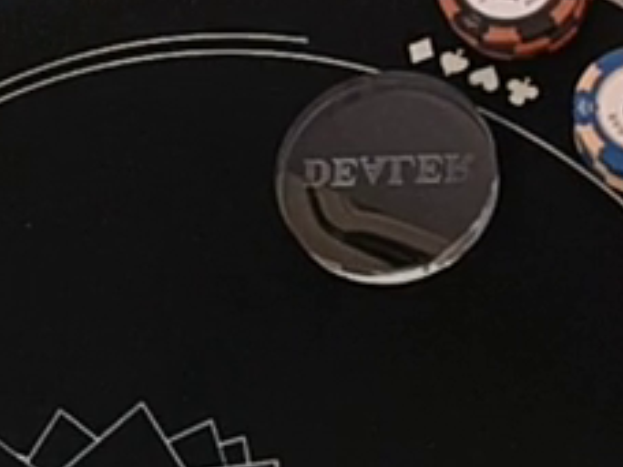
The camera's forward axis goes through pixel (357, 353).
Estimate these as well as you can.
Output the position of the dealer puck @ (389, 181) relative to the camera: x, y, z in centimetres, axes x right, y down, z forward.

(0.9, -4.6, 24.8)

